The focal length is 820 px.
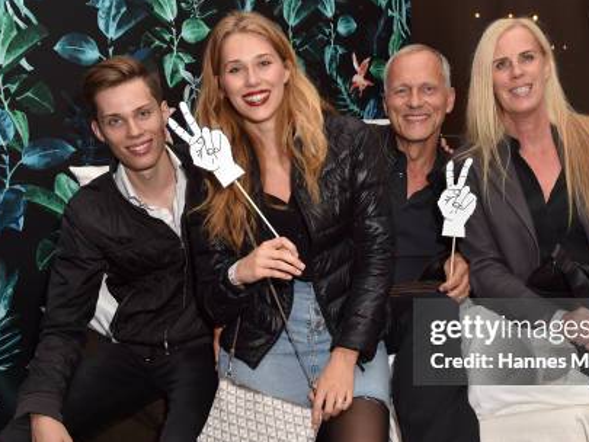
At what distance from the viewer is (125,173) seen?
221cm

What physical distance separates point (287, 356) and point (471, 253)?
23.3 inches

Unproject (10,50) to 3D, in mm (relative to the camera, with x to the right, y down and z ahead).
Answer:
(-913, -550, 2707)

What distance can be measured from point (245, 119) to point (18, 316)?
48.7 inches

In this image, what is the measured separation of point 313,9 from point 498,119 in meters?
2.00

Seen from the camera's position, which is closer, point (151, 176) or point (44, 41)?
point (151, 176)

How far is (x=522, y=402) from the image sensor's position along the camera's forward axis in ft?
6.13

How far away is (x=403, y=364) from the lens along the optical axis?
1908 mm

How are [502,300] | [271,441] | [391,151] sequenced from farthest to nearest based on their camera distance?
1. [391,151]
2. [502,300]
3. [271,441]

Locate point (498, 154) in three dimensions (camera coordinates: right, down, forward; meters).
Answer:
(0.54, -0.18, 2.16)

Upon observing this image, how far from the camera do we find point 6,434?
1.90 metres

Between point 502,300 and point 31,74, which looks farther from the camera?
point 31,74

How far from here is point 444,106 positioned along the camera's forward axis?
2.53m

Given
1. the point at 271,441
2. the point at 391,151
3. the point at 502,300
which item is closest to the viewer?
the point at 271,441

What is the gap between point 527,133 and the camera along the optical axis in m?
2.20

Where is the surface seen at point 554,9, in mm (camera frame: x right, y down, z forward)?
(1339, -1089, 4192)

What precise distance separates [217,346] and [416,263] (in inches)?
24.9

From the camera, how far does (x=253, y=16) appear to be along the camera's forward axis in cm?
200

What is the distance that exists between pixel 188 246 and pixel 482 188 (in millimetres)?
778

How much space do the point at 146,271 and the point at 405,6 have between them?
2938 millimetres

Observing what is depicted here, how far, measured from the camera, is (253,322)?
1905 mm

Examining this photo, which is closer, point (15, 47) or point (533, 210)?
point (533, 210)

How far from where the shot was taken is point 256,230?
6.39ft
